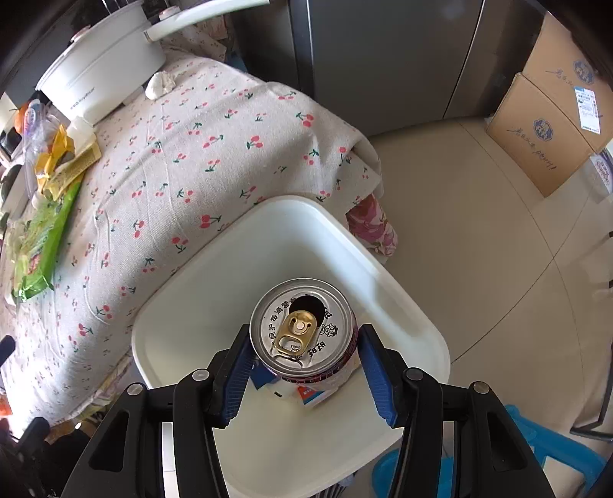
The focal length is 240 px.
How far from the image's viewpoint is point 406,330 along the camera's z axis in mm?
181

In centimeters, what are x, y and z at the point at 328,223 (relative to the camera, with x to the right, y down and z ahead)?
(1.7, -3.7, 18.9)

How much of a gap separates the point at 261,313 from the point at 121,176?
19.4 centimetres

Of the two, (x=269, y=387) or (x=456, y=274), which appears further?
(x=456, y=274)

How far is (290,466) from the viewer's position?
175 mm

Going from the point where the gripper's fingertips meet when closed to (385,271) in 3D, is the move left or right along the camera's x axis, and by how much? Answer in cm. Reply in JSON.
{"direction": "right", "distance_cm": 5.8}

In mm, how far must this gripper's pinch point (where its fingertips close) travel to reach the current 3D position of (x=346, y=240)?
85

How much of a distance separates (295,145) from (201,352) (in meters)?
0.26

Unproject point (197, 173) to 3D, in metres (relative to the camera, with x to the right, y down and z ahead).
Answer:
(-0.082, -0.070, 0.150)

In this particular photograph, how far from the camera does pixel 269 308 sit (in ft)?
0.36

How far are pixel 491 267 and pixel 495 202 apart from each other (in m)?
0.20

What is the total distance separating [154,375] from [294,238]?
196mm

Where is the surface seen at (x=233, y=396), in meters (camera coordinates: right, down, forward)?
(-0.028, 0.047, 0.075)

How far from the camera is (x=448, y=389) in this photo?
0.07 meters

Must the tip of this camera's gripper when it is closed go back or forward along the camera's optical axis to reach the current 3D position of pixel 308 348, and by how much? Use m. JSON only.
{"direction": "back", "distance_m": 0.032}

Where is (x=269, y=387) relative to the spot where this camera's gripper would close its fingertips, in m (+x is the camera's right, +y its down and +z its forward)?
(-0.064, 0.154, 0.216)

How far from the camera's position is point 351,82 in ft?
1.03

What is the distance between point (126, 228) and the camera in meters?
0.15

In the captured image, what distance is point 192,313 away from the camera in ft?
0.74

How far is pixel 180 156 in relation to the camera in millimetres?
160

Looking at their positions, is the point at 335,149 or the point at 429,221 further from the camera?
the point at 429,221

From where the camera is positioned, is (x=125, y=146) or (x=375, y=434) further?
(x=125, y=146)

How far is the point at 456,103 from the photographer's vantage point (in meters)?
0.45

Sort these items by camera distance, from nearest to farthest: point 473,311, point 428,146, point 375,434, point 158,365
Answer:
point 375,434, point 158,365, point 473,311, point 428,146

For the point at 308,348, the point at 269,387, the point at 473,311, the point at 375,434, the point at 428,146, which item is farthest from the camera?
the point at 428,146

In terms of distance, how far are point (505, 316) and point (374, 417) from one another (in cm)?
45.3

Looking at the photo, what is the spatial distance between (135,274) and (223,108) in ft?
0.52
